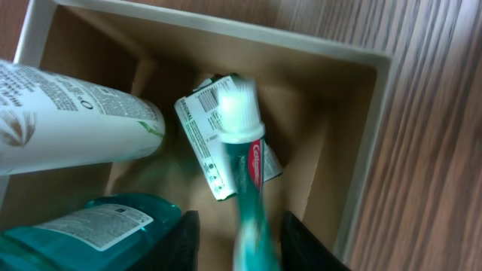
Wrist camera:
Compute the lateral displacement of the mouthwash bottle at (96, 240) from the center of the fingertips. A rough figure will do.

Best guess: 8 cm left.

Compared with the jaws, is the box at (143, 49) on the left or the right?

The answer is left.

How deep is the box at (143, 49) relative to the fingertips, in the gripper's pointing direction? A rough figure will do.

The box at (143, 49) is 13 cm ahead.

